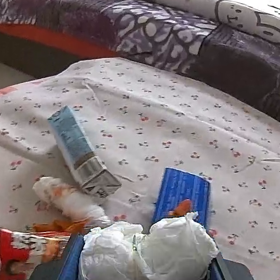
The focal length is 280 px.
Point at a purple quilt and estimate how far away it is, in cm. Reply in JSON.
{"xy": [188, 29], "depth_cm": 59.9}
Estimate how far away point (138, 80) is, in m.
0.527
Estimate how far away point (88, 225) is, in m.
0.274
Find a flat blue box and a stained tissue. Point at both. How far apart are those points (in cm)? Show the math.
Flat blue box: at (181, 192), depth ~ 29.6 cm
Stained tissue: at (64, 196), depth ~ 28.4 cm
Gap in the image plane ~ 12.4 cm
Depth gap = 29.6 - 28.4 = 1.2 cm
Total distance = sqrt(gap in the image plane**2 + depth gap**2) = sqrt(12.4**2 + 1.2**2) = 12.5 cm
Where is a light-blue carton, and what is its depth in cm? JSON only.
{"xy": [79, 151], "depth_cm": 30.0}
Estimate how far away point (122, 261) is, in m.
0.100
